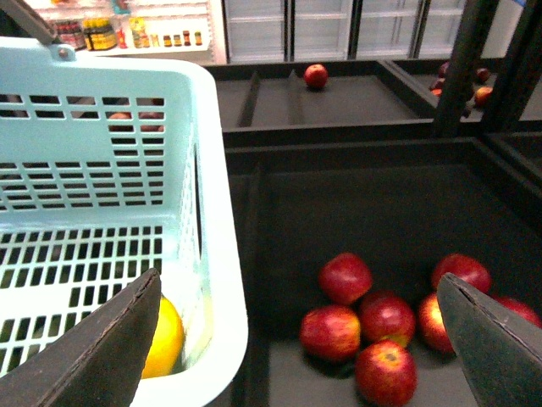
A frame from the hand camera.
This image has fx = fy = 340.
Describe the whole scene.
A pale mint-white slotted basket with a yellow item inside stands at the left, and a group of shiny, round red fruits that look like apples lies on a dark surface at the right. Behind them are more dark display sections with a few other round items, and white shelving with small colourful goods stands at the back. The dark tips of the gripper show at the lower left and right edges.

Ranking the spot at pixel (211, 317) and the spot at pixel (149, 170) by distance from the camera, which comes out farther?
spot at pixel (149, 170)

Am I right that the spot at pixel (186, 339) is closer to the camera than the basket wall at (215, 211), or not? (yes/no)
No.

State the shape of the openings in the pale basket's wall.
The openings are small rectangles arranged in rows, with the ones near the rim wider than those below.

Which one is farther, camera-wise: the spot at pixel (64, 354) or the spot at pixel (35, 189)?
spot at pixel (35, 189)

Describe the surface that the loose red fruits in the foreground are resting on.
They are resting on a dark, nearly black surface with straight seams or dividers.

